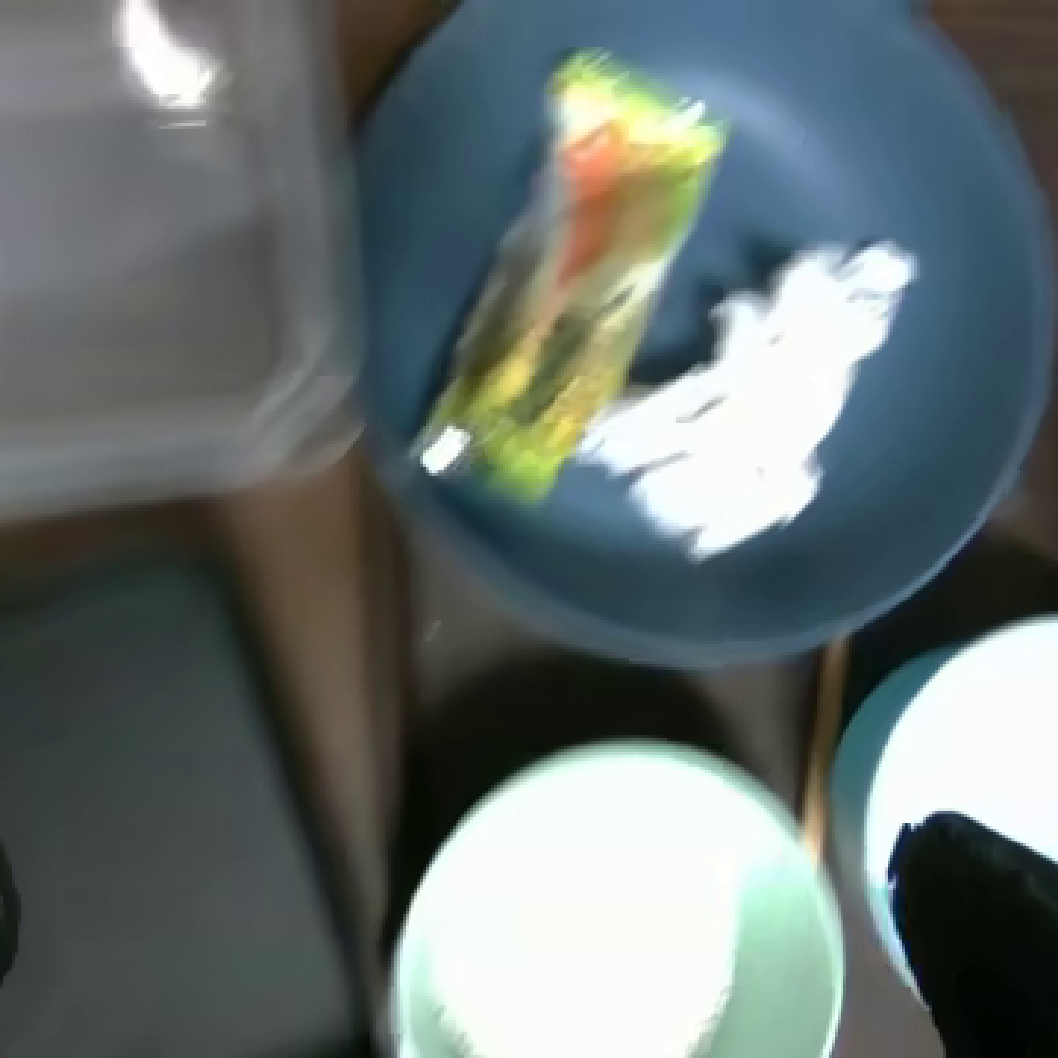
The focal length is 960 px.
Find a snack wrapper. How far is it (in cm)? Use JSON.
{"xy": [595, 239], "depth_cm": 28.5}
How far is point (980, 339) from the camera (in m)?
0.277
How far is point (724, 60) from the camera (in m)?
0.282
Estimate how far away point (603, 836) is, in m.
0.287
